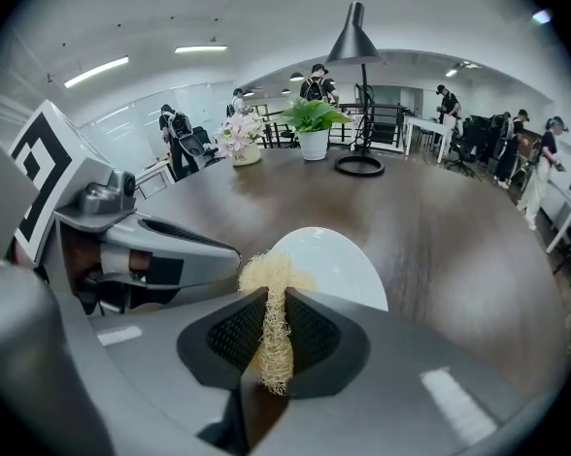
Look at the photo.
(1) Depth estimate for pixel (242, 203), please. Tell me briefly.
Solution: Pixel (242, 203) has a depth from the camera of 30.9 cm.
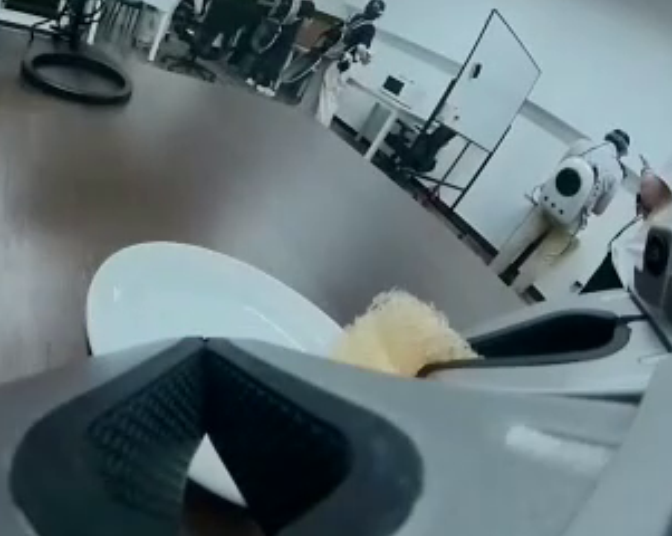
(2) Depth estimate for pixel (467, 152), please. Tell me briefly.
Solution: Pixel (467, 152) has a depth from the camera of 356.1 cm.
